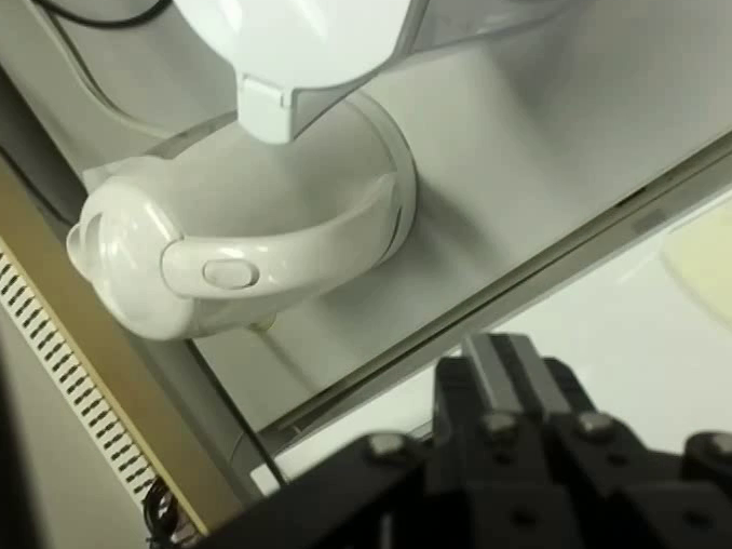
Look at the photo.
**Question:** Is the white kettle more than 0.3 metres wide, edge to edge?
(A) Yes
(B) No
**Answer:** (B)

**Question:** Give the depth of the white kettle relative to the camera.
(A) 0.503 metres
(B) 1.079 metres
**Answer:** (A)

